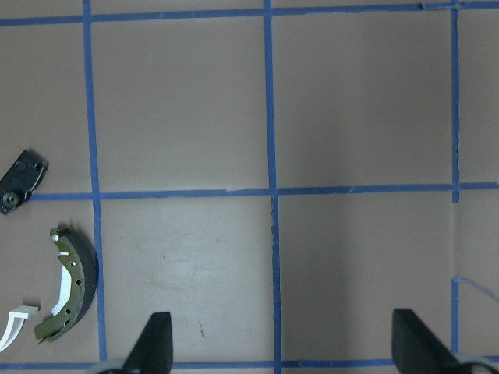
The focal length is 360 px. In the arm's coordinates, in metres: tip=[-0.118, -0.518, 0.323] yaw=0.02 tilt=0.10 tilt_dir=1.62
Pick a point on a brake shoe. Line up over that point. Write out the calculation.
Brake shoe: pixel (74, 285)
Spot straight below the gripper: (263, 227)
Offset right in the picture ≈ -0.249 m
Offset up in the picture ≈ -0.069 m
Picture right, in the arm's axes = (cos(yaw), sin(yaw)) = (cos(0.02), sin(0.02)) = (1.000, 0.020)
Picture up, in the arm's axes = (-sin(yaw), cos(yaw)) = (-0.020, 1.000)
Move = offset right × picture right + offset up × picture up = -0.249 × (1.000, 0.020) + (-0.069) × (-0.020, 1.000) = (-0.248, -0.074) m
Target = tip + move = (-0.118, -0.518) + (-0.248, -0.074) = (-0.366, -0.592) m
Distance to move = √((-0.248)² + (-0.074)²) = 0.259 m
Already lined up (within 0.02 m)? 0.259 ≥ 0.02, so no
